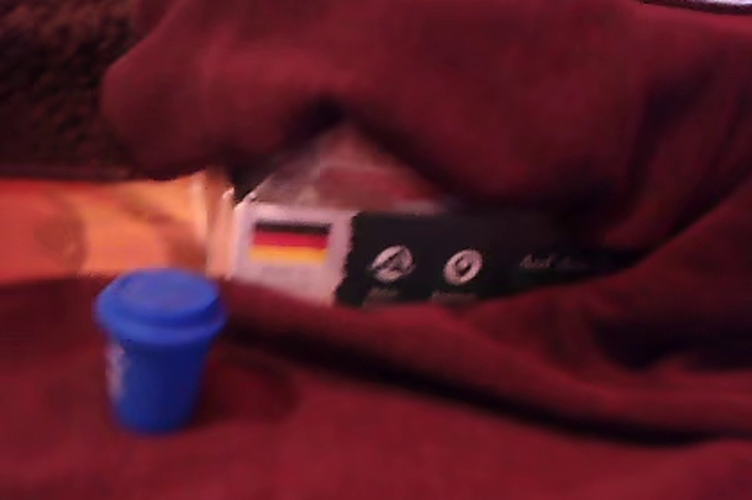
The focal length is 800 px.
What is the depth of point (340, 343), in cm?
26.1
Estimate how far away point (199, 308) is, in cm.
21.7
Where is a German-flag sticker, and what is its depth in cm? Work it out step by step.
Position in the image: (275, 241)
Edges: (251, 240), (328, 244)
Span in the image = √((328 - 251)² + (244 - 240)²) = 77 px
Actual span ≈ 2.6 cm
Distance = focal length × actual span / span in the image = 800 × 2.6 / 77 = 27.0 cm
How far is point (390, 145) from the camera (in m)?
0.239
